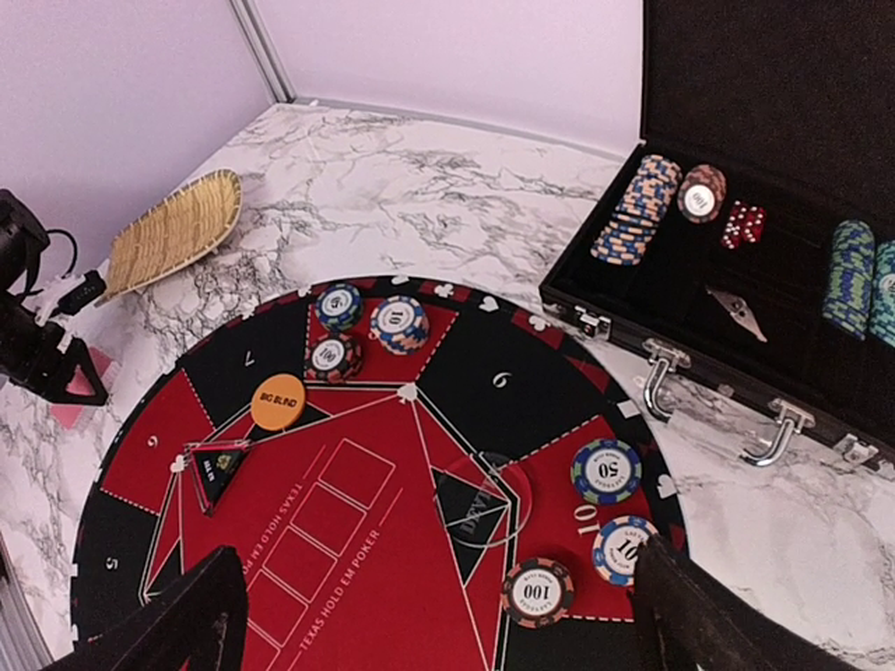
Would the gripper have to move left to line up with the black hinged case at pixel 772,91? Yes or no?
=> No
Which side of the image should the orange disc move toward to become horizontally centred?
=> Right
As seen in this image, should the gripper go down or up to get clear of the black hinged case at pixel 772,91?
=> Down
Tell me whether the black hinged case at pixel 772,91 needs to go down or up in the image to reach the orange disc.
=> Down
Quick check: if the gripper pushes 53 centimeters straight ahead, do the fingertips stop short of the black hinged case at pixel 772,91? Yes or no?
=> No
